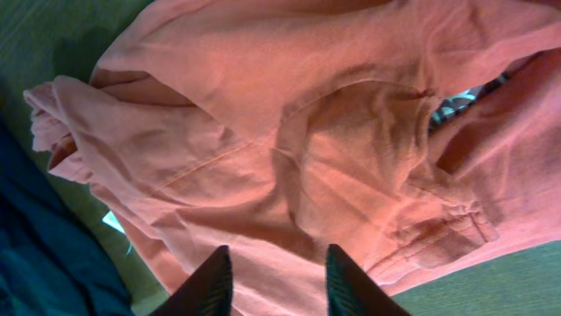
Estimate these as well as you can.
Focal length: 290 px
Prompt: To aim at the orange-red T-shirt located at 351,132, where should the TCP go, across and up or down in mm?
Response: Just 37 mm right and 20 mm up.

Prompt: How far to go forward till I'm level with the navy garment located at 35,254 in mm?
Response: 97 mm in the pointing direction.

Prompt: Going 160 mm along the direction the fingers point: short of the orange-red T-shirt located at 351,132 still? Yes or no?
Response: no

Prompt: Which way is the navy garment located at 35,254, left or right of the gripper jaws?
Response: That's left.

